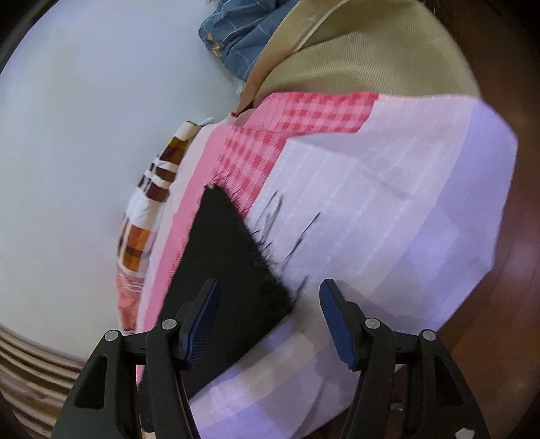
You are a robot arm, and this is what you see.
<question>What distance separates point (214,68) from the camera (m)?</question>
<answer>~0.571 meters</answer>
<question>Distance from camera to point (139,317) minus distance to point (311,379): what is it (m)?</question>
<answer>~0.544 meters</answer>
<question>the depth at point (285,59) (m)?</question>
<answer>~0.282 meters</answer>
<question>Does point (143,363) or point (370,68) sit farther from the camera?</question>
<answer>point (370,68)</answer>
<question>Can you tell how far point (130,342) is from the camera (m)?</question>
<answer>~0.064 meters</answer>
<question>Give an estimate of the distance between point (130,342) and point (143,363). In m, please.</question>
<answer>~0.011 meters</answer>
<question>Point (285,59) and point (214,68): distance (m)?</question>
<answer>~0.463 meters</answer>
